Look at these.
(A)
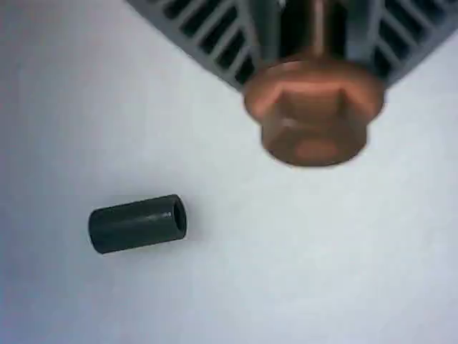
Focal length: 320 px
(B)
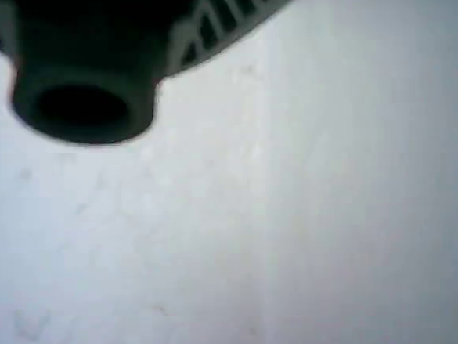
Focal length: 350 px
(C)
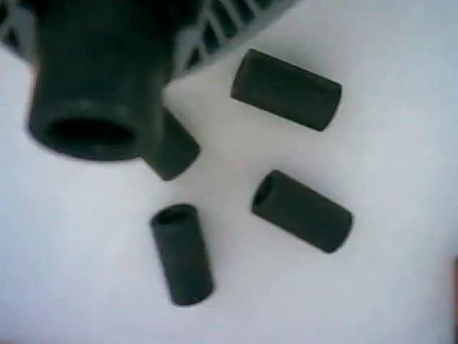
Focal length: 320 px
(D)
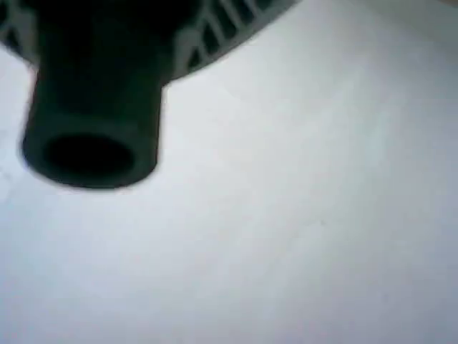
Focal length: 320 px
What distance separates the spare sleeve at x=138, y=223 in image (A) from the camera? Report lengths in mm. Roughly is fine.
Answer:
approximately 227 mm
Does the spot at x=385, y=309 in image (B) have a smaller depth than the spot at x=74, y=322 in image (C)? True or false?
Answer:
false
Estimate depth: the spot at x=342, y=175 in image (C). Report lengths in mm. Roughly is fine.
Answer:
approximately 258 mm
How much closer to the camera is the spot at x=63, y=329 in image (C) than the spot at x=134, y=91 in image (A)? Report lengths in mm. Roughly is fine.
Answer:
51 mm
